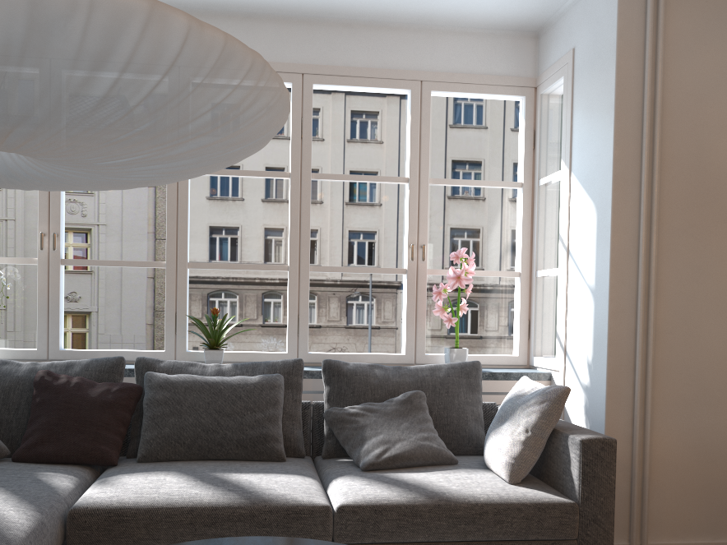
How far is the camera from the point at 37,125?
140 cm

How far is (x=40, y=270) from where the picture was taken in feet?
13.0

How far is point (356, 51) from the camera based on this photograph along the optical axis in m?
4.30

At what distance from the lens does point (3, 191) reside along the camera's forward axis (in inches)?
2277

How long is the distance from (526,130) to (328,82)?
1201mm

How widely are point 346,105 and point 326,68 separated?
5566 centimetres

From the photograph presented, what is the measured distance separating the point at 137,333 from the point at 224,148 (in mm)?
58847

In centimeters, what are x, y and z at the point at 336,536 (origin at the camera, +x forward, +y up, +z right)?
(262, -98, -10)

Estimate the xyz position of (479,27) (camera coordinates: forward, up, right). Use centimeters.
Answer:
(438, 141, 67)

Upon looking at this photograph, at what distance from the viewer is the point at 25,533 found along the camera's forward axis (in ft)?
7.09

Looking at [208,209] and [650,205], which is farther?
[208,209]

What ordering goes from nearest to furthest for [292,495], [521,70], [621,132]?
[292,495] → [621,132] → [521,70]

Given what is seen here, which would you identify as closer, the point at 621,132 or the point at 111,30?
the point at 111,30

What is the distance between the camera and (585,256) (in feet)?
12.2

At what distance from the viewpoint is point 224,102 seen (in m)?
1.53

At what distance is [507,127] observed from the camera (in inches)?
2127

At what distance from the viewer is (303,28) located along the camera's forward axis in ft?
14.0

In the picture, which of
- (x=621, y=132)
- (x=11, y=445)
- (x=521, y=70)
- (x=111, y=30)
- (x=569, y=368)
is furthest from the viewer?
(x=521, y=70)

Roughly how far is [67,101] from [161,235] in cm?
5914

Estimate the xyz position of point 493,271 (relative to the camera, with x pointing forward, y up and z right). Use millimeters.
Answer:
(4359, 2, 768)

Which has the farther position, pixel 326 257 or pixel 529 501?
pixel 326 257

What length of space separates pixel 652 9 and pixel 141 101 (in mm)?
2871

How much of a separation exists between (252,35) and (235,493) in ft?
8.72
